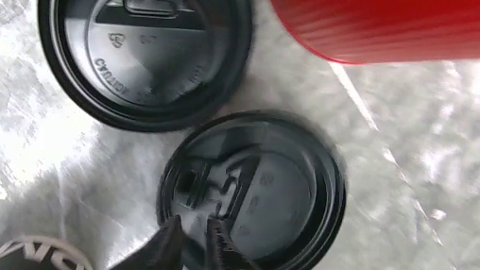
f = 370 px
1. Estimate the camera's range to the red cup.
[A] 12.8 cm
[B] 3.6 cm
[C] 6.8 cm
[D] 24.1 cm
A
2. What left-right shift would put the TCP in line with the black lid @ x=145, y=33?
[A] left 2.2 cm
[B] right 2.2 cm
A
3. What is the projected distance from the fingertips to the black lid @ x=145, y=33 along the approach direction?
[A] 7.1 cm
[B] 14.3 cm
A
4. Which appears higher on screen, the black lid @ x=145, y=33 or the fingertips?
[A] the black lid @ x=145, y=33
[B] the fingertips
A
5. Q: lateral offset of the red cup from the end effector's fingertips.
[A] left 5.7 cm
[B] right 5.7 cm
B
